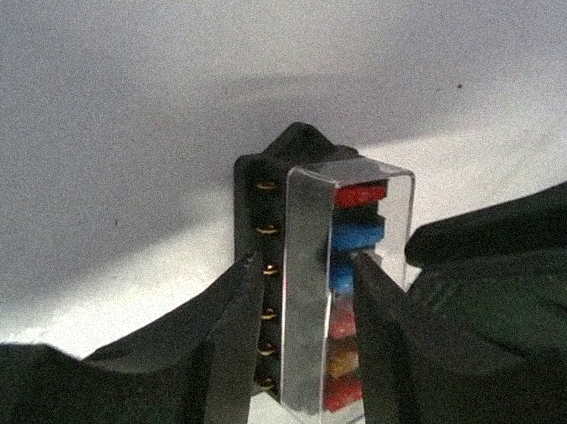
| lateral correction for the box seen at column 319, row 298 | right |
